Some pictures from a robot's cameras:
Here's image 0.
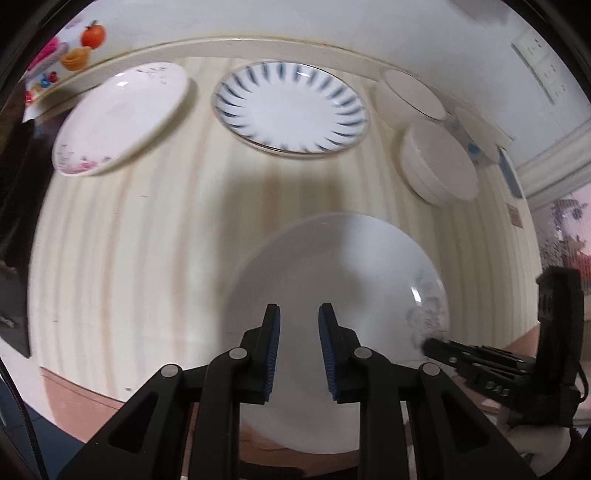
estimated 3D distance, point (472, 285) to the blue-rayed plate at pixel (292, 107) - 33cm
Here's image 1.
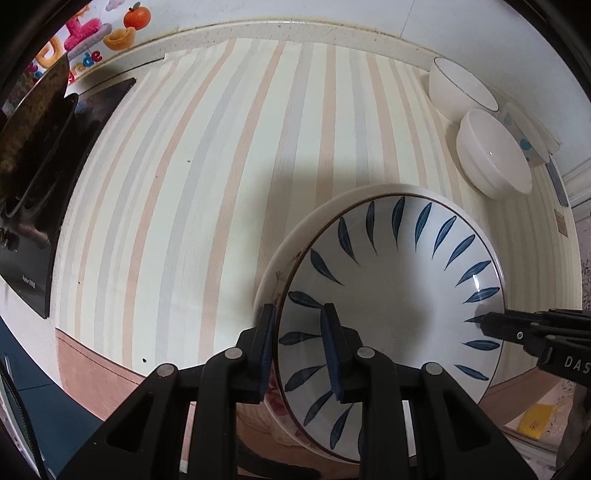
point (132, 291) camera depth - 16cm
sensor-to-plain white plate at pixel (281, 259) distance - 12cm
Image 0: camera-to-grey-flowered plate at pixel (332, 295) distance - 17cm
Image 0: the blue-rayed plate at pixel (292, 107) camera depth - 24cm
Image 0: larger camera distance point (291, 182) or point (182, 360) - Point (291, 182)
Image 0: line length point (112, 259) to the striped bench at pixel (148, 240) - 4cm
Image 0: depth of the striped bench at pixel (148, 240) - 17cm
